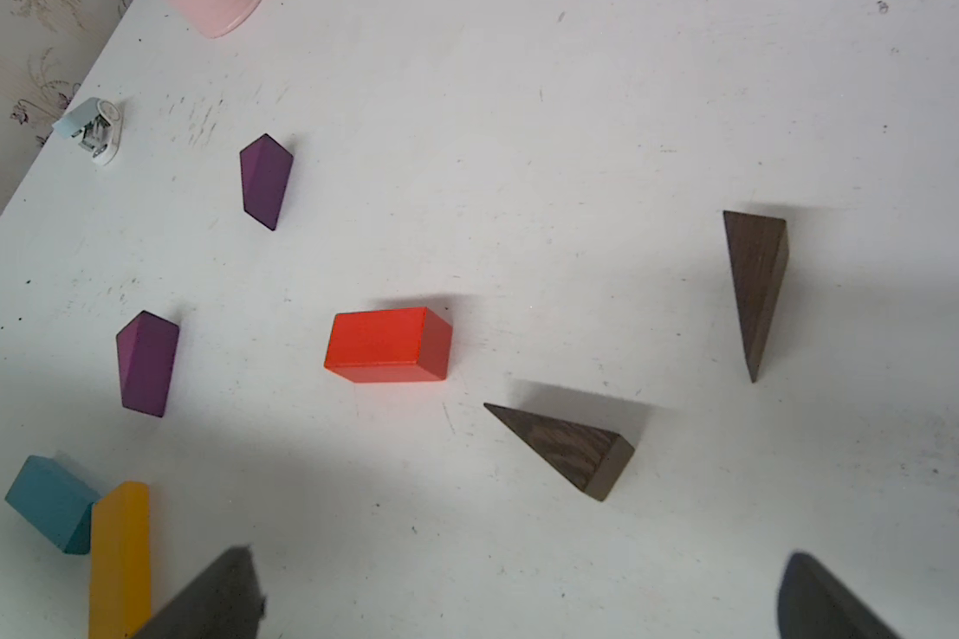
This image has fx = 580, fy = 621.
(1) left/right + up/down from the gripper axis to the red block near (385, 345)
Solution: Left 6.2 cm, down 8.5 cm.
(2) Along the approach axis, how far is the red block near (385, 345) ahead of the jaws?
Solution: 18.6 cm.
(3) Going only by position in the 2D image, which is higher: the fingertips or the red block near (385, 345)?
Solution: The red block near (385, 345).
